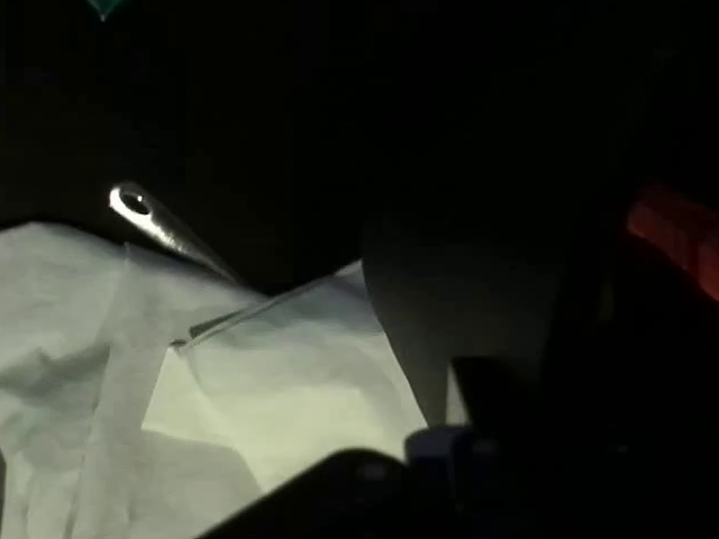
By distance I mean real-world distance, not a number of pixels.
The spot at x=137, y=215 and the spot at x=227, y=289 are 69 mm apart.
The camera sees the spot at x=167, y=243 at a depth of 499 mm.
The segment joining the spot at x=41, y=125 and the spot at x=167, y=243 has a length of 96 mm.
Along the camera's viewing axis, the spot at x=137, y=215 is 492 mm out.
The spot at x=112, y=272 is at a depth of 481 mm.
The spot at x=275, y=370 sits 492 mm from the camera.
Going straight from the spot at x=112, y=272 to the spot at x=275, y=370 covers 111 mm.
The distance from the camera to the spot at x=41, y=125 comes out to 469 mm.
